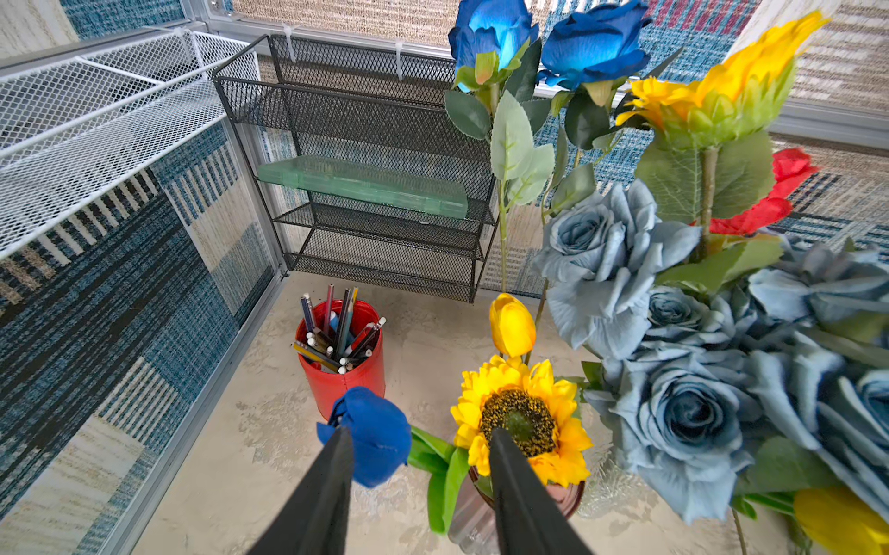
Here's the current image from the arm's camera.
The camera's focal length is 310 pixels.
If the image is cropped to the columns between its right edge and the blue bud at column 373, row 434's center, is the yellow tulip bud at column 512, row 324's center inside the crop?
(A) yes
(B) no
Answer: (A)
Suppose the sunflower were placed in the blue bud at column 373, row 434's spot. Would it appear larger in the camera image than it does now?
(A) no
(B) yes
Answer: (B)
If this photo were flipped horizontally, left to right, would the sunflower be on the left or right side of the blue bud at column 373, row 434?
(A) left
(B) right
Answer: (A)
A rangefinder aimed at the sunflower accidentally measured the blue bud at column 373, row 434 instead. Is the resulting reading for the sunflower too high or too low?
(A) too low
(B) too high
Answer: (A)
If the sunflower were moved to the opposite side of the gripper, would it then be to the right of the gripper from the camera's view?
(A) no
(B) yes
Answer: (A)
